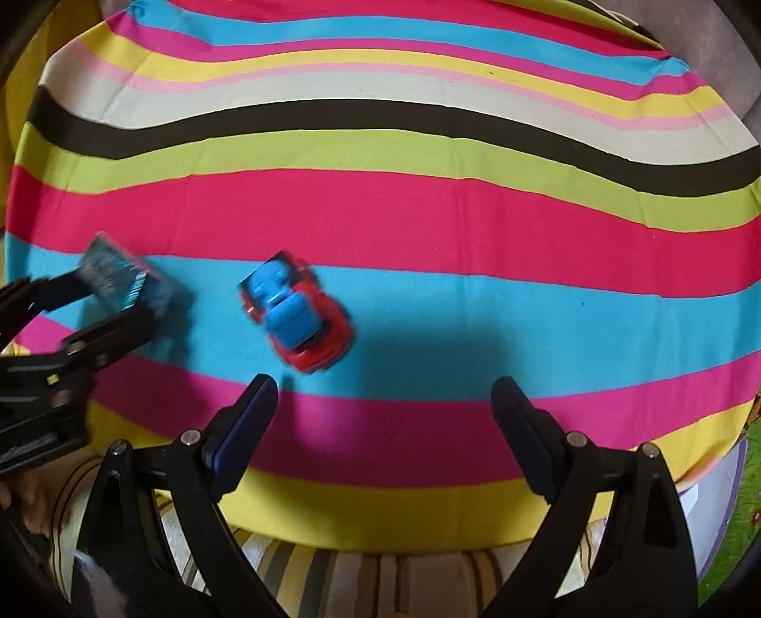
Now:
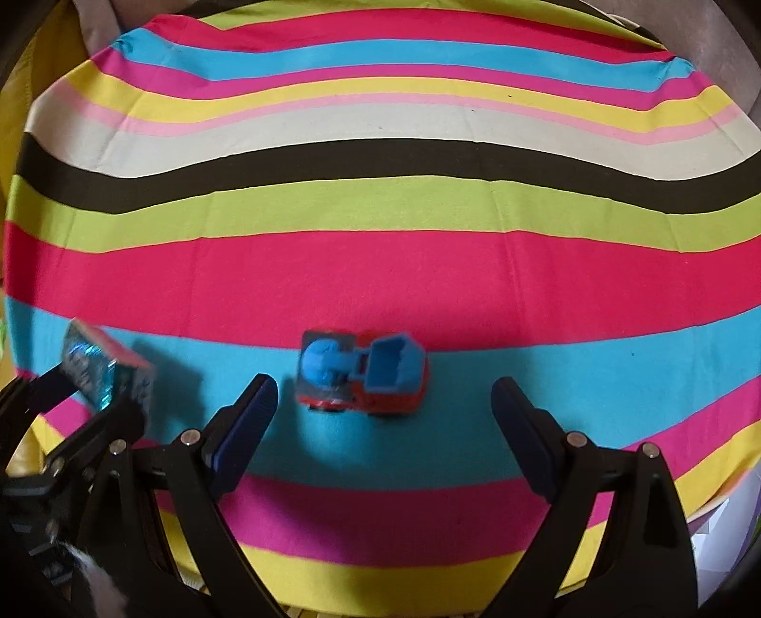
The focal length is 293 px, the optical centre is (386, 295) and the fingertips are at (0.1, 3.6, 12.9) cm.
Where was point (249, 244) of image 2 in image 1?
[234, 178]
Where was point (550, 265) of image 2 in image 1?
[501, 211]
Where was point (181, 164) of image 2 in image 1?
[180, 116]
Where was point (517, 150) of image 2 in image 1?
[487, 117]
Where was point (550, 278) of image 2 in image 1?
[499, 220]
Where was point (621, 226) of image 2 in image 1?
[584, 192]
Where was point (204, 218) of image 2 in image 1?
[196, 159]
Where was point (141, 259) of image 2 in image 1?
[136, 195]
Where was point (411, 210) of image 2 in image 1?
[376, 155]
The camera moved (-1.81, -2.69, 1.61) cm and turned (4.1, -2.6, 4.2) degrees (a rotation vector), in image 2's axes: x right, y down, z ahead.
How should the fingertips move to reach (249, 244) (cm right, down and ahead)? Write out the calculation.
Same point in image 1: (234, 178)
Lens distortion: too large to triangulate
Depth ≈ 15.2 cm
Right of the camera ≈ -7.8 cm
Down from the camera ≈ -2.9 cm
Offset = (right, down, depth) − fingertips = (-7.8, -2.9, 15.2) − (0.1, 3.6, 12.9) = (-7.9, -6.5, 2.3) cm
Between the fingers? no
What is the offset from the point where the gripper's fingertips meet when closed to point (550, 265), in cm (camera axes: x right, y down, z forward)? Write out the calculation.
Same point in image 1: (501, 211)
Lens distortion: too large to triangulate
Depth ≈ 14.0 cm
Right of the camera ≈ 8.9 cm
Down from the camera ≈ -1.6 cm
Offset = (right, down, depth) − fingertips = (8.9, -1.6, 14.0) − (0.1, 3.6, 12.9) = (8.8, -5.2, 1.1) cm
Between the fingers? no
